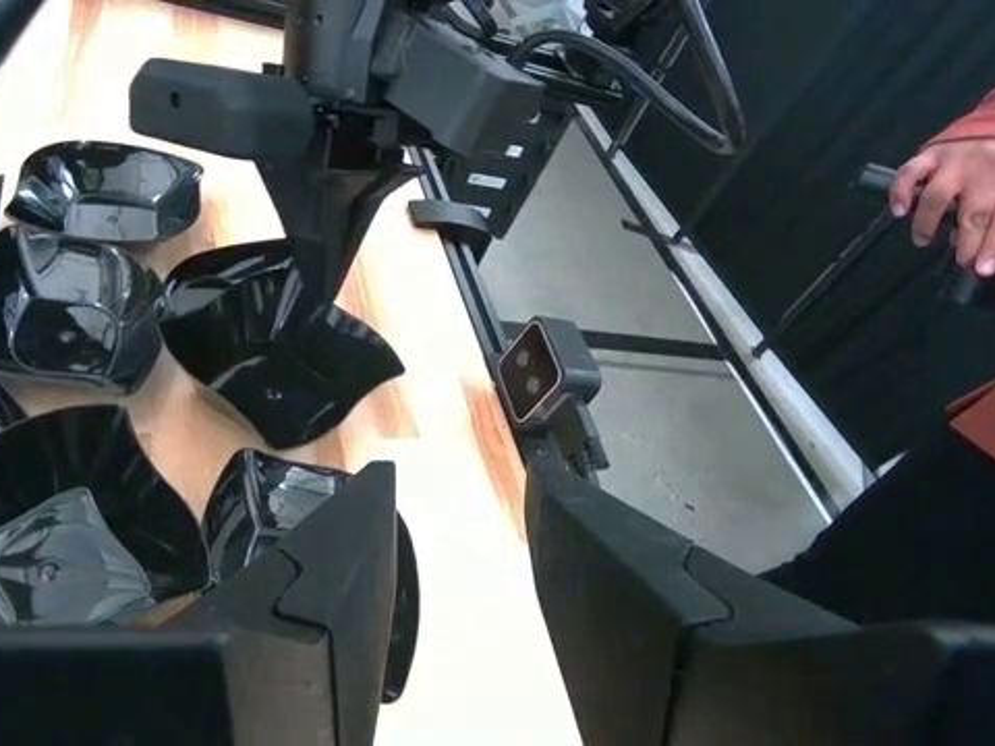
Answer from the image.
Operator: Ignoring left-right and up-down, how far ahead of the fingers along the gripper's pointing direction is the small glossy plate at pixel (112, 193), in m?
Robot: 0.272 m.
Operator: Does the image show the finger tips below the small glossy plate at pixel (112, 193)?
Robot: Yes.
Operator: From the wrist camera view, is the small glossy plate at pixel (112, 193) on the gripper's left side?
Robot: Yes.
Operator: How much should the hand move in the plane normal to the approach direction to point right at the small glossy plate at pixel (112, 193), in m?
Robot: 0.167 m left / 0.027 m up.
